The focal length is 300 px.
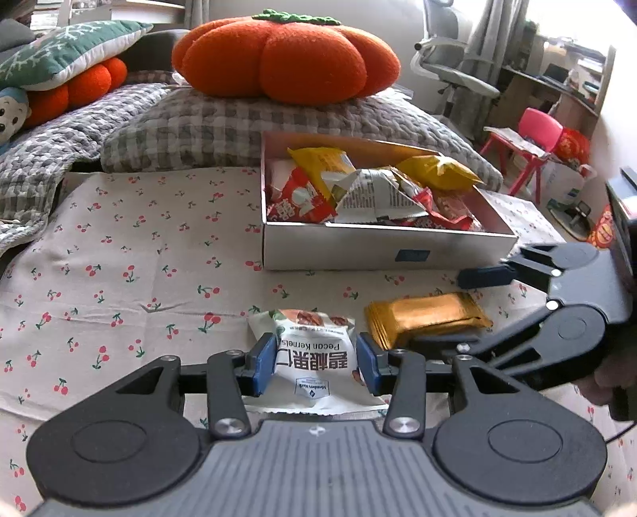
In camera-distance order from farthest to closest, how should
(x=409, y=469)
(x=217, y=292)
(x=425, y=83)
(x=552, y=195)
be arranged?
(x=425, y=83), (x=552, y=195), (x=217, y=292), (x=409, y=469)

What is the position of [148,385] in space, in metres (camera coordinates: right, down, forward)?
(-0.053, 0.036, 0.077)

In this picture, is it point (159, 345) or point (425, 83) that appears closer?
point (159, 345)

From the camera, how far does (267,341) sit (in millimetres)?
128

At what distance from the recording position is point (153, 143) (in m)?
0.307

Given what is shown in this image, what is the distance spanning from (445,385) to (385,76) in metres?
0.421

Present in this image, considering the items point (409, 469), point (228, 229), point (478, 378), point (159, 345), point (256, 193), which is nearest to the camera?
point (409, 469)

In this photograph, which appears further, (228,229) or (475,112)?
(475,112)

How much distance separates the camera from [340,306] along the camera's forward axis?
22.2 cm

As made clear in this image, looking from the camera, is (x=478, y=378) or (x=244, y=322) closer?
(x=478, y=378)

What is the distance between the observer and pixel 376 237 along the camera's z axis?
224 millimetres

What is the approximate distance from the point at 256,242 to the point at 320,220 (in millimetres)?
75

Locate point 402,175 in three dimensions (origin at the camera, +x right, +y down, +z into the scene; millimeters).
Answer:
(99, -109, 315)

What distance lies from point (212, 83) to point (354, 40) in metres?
0.207

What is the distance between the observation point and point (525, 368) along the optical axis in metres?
0.112

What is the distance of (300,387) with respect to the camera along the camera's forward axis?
0.140 m

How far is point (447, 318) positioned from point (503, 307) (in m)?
0.087

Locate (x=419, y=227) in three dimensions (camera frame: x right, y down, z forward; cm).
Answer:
(8.7, -3.6, 23.7)

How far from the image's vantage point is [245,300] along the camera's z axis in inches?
8.46

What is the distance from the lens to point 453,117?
173.2cm

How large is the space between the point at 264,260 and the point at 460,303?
16.3cm

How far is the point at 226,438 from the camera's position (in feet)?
0.187

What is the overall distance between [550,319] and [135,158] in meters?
0.445
